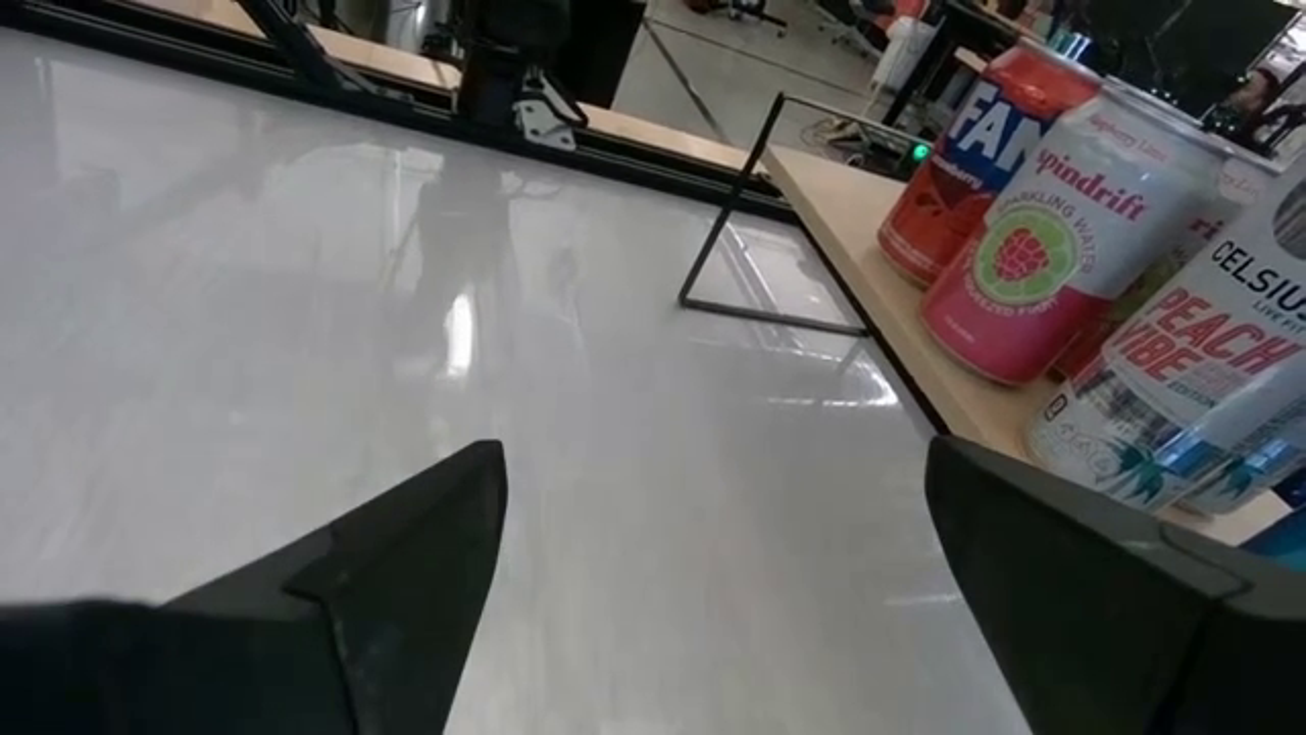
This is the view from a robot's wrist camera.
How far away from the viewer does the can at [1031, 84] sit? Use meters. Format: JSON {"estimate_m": 0.302}
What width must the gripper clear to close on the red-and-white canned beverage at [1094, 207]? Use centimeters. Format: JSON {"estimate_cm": 6.1}
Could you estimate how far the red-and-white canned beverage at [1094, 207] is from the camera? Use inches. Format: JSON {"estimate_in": 10.1}
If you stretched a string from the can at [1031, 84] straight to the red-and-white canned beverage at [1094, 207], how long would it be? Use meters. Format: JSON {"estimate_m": 0.081}
